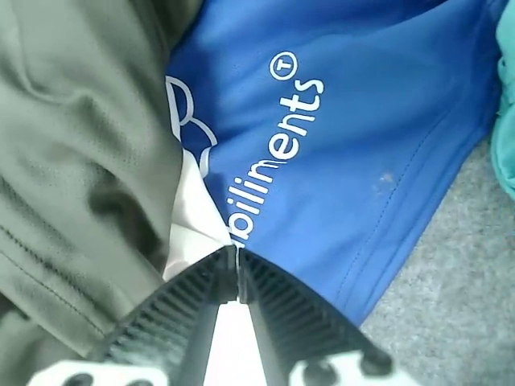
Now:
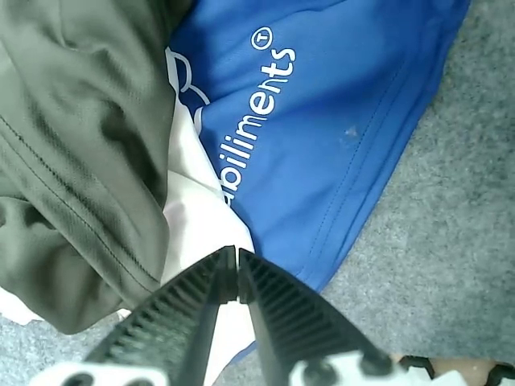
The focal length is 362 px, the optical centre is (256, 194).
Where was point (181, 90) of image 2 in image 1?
[180, 123]
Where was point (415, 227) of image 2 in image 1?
[449, 278]
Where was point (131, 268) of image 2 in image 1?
hidden
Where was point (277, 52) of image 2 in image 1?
[301, 83]
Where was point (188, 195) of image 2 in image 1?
[192, 250]
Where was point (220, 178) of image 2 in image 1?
[228, 224]
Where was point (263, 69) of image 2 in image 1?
[282, 101]
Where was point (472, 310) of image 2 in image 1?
[504, 361]
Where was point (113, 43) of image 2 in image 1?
[100, 89]
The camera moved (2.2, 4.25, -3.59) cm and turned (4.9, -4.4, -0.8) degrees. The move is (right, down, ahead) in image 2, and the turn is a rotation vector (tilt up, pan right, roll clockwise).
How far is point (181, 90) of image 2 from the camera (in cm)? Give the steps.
Same point in image 1: (180, 123)
Lens distortion: small
Without the rotation = (180, 123) rotated by (-4.9, 4.4, 0.8) degrees = (210, 155)
Parallax in y = 155 - 90 = 65 px
Pixels from centre = 155 - 194 = -39 px
Depth = (focal length * move down - pixels from centre * move ahead) / parallax = (362 * 4.25 - (-39) * (-3.59)) / 65 = (1538.5 - 140.01) / 65 = 1398.49 / 65 = 21.5 cm
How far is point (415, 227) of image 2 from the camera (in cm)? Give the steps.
Same point in image 1: (449, 278)
Lens distortion: small
Without the rotation = (449, 278) rotated by (-4.9, 4.4, 0.8) degrees = (490, 319)
Parallax in y = 319 - 227 = 92 px
Pixels from centre = 319 - 194 = 125 px
Depth = (focal length * move down - pixels from centre * move ahead) / parallax = (362 * 4.25 - 125 * (-3.59)) / 92 = (1538.5 - (-448.75)) / 92 = 1987.25 / 92 = 21.6 cm
